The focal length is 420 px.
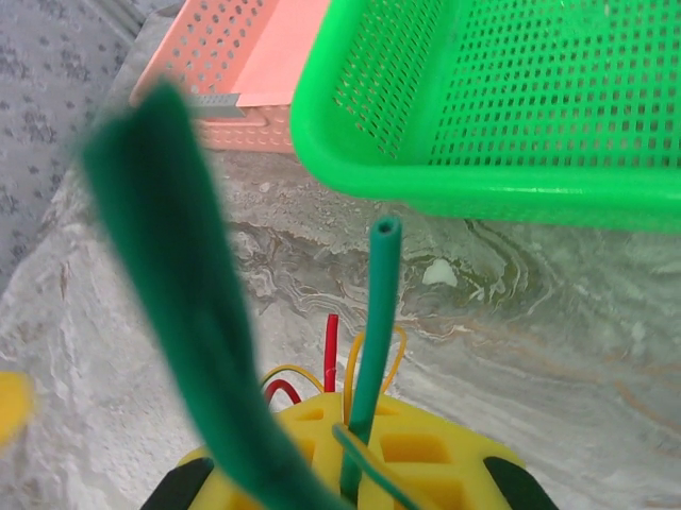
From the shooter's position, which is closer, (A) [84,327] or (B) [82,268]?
(A) [84,327]

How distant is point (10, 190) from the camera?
554mm

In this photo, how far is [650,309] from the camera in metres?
0.201

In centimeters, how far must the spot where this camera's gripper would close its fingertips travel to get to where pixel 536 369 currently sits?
15.7

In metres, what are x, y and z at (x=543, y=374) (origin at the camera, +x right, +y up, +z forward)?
(0.103, -0.061, 0.211)

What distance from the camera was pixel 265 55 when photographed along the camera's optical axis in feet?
1.447

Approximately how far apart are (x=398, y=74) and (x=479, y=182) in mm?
161

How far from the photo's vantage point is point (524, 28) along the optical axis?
0.298 metres

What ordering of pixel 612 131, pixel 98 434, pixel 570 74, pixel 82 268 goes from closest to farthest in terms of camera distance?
pixel 612 131, pixel 570 74, pixel 98 434, pixel 82 268

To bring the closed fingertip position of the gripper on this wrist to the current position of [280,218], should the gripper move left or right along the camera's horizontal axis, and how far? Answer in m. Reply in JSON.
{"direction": "left", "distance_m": 0.051}

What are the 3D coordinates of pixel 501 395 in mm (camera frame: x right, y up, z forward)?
(83, -73, 215)

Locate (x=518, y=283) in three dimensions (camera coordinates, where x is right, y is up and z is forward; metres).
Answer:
(0.100, -0.016, 0.234)

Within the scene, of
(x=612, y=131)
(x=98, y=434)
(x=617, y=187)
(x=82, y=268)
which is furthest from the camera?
(x=82, y=268)

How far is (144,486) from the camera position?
292 millimetres

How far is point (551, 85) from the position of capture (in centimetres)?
26.9

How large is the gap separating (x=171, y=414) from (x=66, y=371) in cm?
15.0

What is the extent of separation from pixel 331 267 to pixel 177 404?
0.510 feet

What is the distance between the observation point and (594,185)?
14.0 cm

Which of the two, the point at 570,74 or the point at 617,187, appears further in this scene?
the point at 570,74

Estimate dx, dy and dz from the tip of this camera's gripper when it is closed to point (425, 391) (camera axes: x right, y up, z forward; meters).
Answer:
(0.046, -0.041, 0.140)

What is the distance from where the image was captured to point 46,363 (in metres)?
0.400

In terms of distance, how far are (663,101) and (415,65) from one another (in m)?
0.155

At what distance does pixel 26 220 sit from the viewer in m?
0.571

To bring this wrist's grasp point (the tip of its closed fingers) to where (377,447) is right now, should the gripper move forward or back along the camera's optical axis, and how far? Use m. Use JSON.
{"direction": "back", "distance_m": 0.024}

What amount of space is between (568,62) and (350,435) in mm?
294

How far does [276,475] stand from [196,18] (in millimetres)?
452

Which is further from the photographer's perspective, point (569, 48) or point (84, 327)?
point (84, 327)
